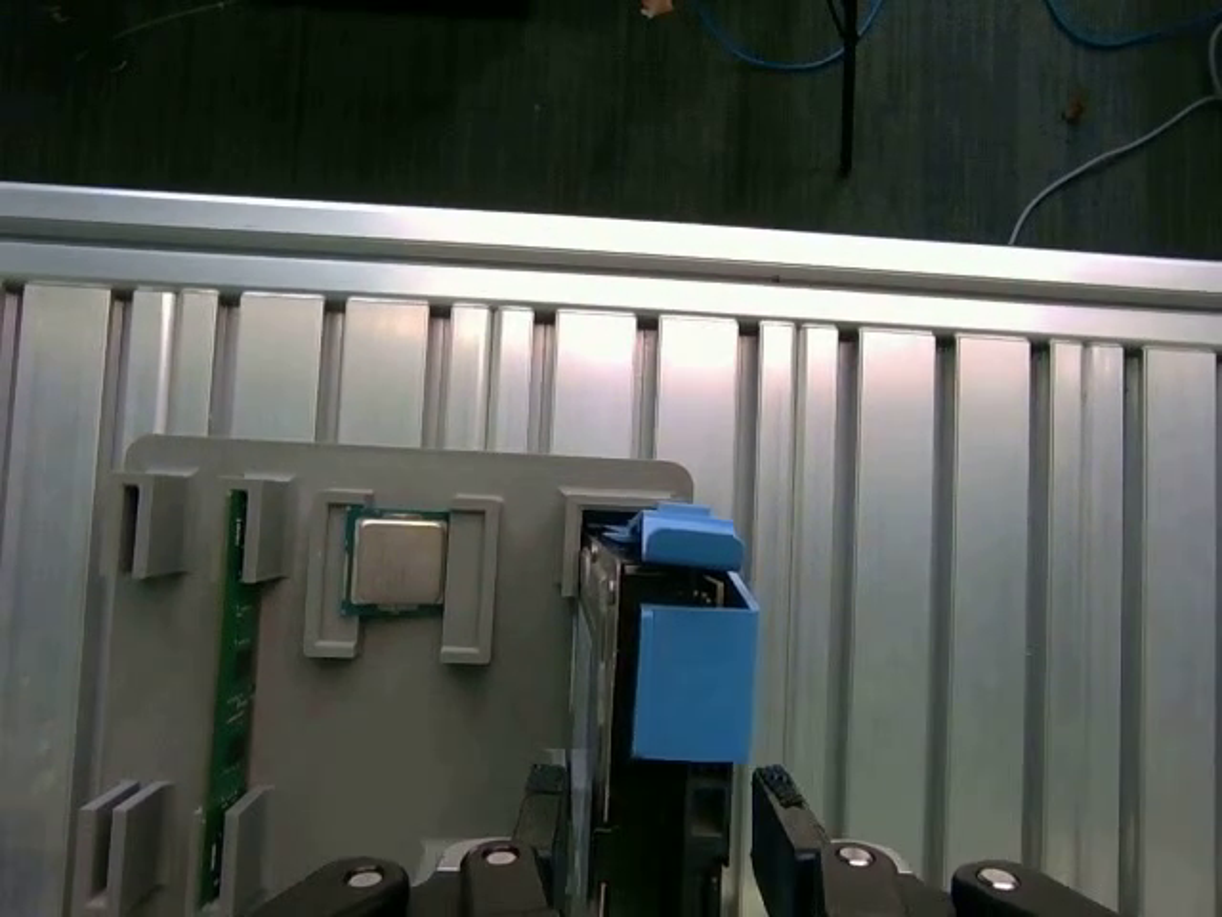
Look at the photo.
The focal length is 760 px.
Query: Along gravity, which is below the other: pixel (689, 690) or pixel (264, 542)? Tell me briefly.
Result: It's pixel (264, 542).
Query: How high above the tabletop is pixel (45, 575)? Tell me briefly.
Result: Its height is 0.0 cm.
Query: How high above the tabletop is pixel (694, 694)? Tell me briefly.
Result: It's 15.5 cm up.
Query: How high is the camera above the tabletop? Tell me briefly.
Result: It's 28.1 cm up.
